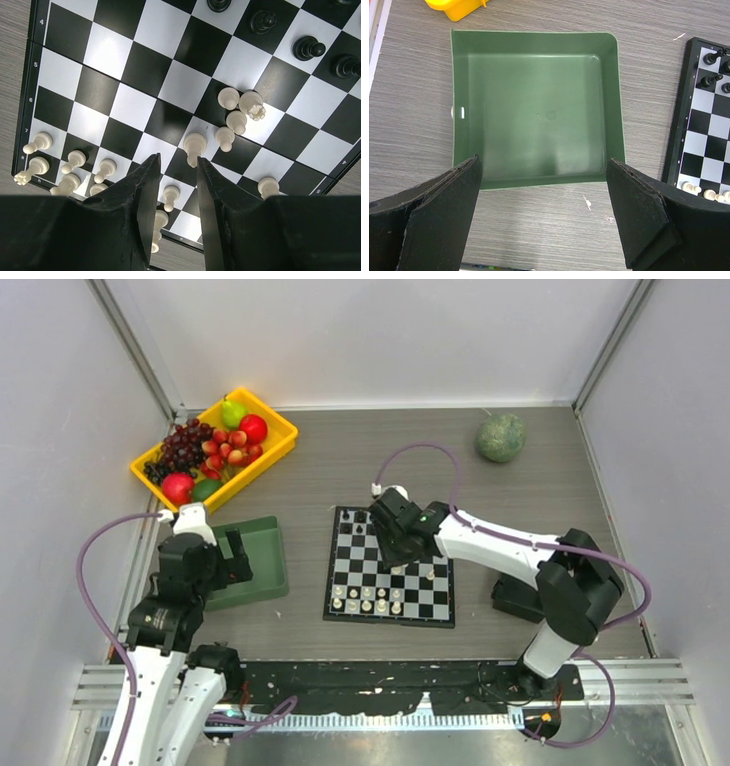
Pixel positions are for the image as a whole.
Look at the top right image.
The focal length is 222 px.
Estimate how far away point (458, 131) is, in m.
0.249
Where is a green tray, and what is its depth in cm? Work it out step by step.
Position in the image: (538, 35)
Endpoints: (453, 109), (620, 107)
Span in the image = √((620 − 453)² + (109 − 107)²) = 167 px
Real span ≈ 19.5 cm
Distance from the camera = focal length × real span / span in the image = 222 × 19.5 / 167 = 25.9 cm
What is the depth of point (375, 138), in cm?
28.9
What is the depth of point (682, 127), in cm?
31.5
